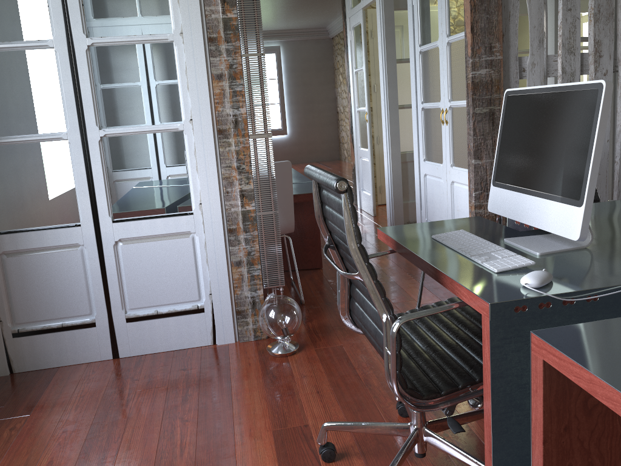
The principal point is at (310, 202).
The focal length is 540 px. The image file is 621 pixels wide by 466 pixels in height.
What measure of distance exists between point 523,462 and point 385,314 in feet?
1.57

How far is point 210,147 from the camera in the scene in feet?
8.88

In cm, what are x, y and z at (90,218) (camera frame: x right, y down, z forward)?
(-110, 8, 267)

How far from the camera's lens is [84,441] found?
2086 millimetres

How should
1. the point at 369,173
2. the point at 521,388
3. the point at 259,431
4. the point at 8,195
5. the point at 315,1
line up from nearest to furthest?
the point at 521,388 → the point at 259,431 → the point at 8,195 → the point at 369,173 → the point at 315,1

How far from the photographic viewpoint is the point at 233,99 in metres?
2.68

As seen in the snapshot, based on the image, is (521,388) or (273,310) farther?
(273,310)

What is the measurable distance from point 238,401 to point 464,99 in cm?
236

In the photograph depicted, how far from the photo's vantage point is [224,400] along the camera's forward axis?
231 centimetres

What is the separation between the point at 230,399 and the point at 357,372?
0.58 m

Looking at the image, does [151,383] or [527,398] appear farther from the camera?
[151,383]

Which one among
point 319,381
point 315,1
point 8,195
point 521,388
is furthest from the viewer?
point 315,1

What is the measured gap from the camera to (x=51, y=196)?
8.65 feet

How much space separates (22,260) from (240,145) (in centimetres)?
122

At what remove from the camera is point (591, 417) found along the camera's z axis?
108 cm

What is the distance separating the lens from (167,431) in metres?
2.11

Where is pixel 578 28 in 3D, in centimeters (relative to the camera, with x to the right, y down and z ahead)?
(144, -94, 289)

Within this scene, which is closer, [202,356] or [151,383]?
[151,383]

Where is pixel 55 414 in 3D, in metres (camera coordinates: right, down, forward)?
(-1.09, 0.91, 2.30)

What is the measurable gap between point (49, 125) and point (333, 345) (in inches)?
69.8

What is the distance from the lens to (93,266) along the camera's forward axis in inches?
107

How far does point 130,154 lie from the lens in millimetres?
2669

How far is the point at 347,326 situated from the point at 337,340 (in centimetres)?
95
